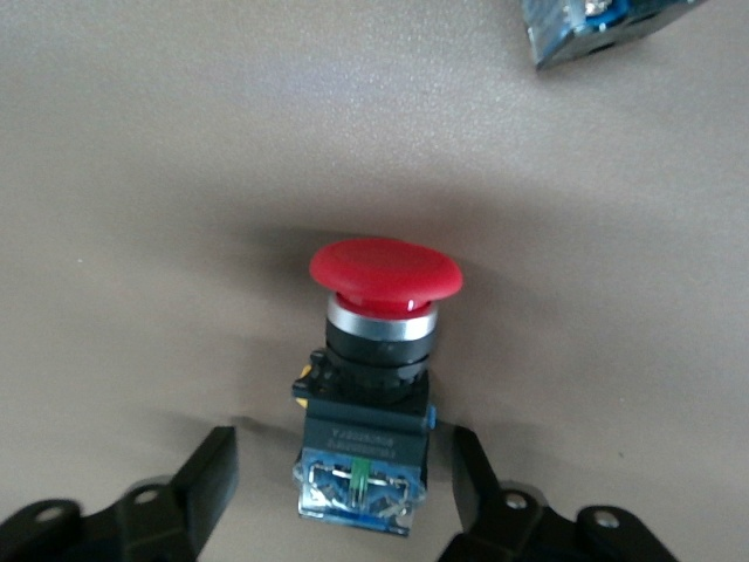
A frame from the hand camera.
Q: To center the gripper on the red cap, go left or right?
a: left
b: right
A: b
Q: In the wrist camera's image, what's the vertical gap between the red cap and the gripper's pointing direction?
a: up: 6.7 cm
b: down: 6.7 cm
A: a
